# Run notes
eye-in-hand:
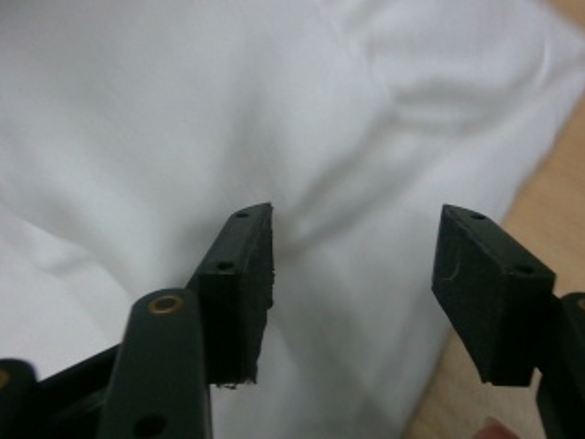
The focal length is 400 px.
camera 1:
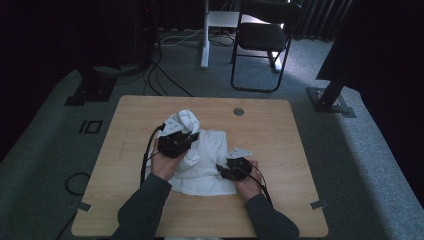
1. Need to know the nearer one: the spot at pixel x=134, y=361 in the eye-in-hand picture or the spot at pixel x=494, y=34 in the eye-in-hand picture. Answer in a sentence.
Of the spot at pixel x=134, y=361 in the eye-in-hand picture and the spot at pixel x=494, y=34 in the eye-in-hand picture, the shallower in depth is the spot at pixel x=134, y=361 in the eye-in-hand picture.
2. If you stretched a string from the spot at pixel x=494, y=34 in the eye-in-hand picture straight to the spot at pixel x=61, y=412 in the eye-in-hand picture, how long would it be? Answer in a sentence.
Going straight from the spot at pixel x=494, y=34 in the eye-in-hand picture to the spot at pixel x=61, y=412 in the eye-in-hand picture covers 21.3 cm.
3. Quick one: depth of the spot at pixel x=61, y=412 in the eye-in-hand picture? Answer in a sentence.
The depth of the spot at pixel x=61, y=412 in the eye-in-hand picture is 6.6 cm.
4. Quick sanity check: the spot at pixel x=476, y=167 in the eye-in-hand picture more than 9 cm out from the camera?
Yes.
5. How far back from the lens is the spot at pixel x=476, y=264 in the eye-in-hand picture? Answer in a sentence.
The distance from the camera to the spot at pixel x=476, y=264 in the eye-in-hand picture comes out to 8.1 cm.
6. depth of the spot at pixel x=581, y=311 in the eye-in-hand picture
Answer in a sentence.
The spot at pixel x=581, y=311 in the eye-in-hand picture has a depth from the camera of 6.4 cm.
